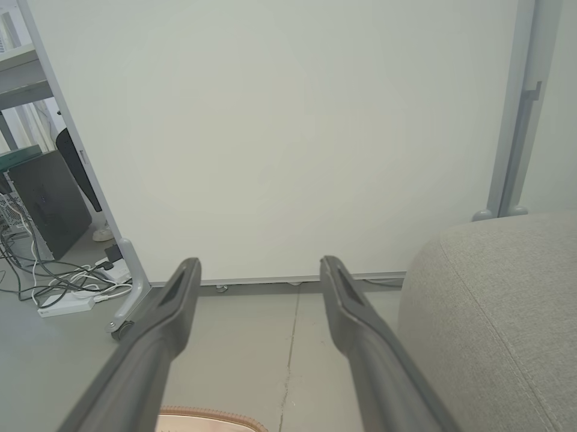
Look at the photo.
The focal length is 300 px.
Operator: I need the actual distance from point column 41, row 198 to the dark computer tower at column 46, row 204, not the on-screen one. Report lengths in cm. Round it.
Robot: 4 centimeters
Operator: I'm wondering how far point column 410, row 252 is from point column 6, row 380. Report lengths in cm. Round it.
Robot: 106 centimeters
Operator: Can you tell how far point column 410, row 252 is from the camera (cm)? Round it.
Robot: 76 centimeters
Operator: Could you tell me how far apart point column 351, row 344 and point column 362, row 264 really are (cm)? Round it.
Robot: 73 centimeters
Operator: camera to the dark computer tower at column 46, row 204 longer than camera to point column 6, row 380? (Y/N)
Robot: Y
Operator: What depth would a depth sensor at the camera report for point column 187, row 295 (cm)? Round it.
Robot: 9 centimeters
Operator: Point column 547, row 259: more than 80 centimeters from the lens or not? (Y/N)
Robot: N
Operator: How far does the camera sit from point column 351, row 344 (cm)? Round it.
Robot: 8 centimeters
